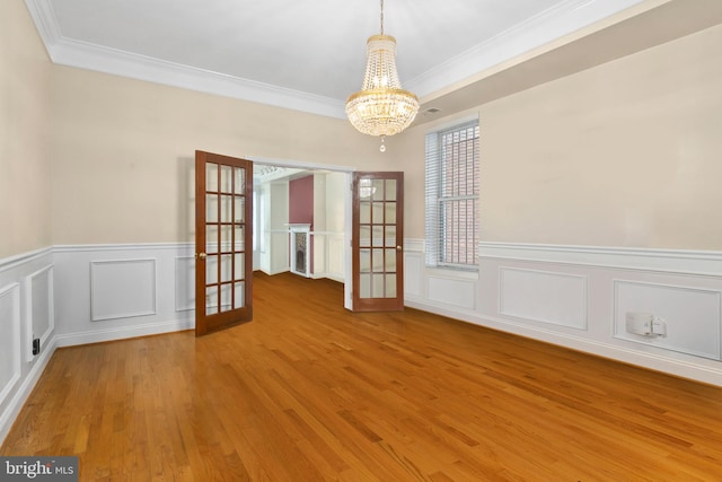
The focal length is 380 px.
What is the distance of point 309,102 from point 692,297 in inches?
177

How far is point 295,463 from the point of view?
1.84 metres

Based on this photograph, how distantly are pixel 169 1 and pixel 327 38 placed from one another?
4.32 ft

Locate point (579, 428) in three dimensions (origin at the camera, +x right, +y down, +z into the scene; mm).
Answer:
(1260, 1081, 2170)

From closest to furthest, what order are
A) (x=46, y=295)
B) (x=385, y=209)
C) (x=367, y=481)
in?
(x=367, y=481), (x=46, y=295), (x=385, y=209)

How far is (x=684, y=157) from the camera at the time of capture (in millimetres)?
2959

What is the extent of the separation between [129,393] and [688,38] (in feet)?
16.2

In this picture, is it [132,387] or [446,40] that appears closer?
[132,387]

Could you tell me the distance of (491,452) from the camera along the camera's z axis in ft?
6.38

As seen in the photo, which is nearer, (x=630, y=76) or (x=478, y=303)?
(x=630, y=76)

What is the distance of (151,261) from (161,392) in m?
1.85

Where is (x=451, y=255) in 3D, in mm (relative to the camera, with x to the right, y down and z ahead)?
(1233, 199, 5102)

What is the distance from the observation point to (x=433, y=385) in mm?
2764

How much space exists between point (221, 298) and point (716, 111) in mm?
4818

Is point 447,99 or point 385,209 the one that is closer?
point 447,99

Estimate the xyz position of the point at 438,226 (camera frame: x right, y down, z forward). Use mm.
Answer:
(1072, -204, 5215)

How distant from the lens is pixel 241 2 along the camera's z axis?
9.74ft

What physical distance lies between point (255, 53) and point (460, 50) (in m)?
2.07

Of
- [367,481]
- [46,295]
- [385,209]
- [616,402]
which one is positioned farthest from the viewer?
[385,209]

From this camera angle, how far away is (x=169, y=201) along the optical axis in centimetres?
414

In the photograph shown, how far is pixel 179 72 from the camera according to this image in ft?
13.5

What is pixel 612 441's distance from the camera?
2.03m

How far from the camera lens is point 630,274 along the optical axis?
128 inches
